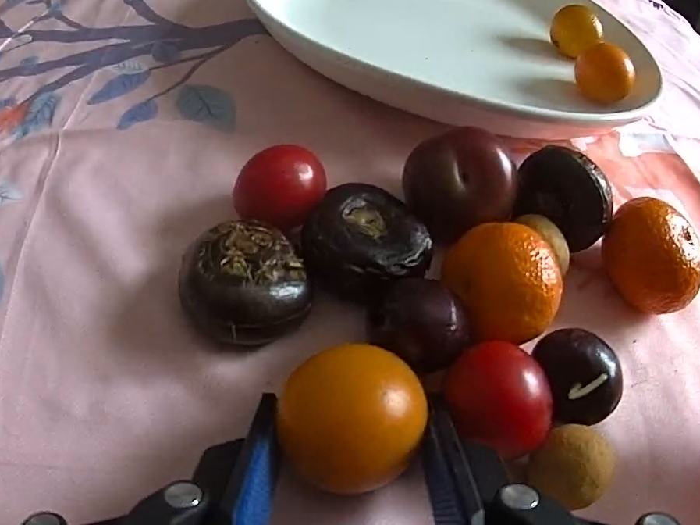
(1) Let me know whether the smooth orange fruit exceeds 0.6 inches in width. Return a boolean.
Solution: True
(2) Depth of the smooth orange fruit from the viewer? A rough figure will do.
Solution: 4 inches.
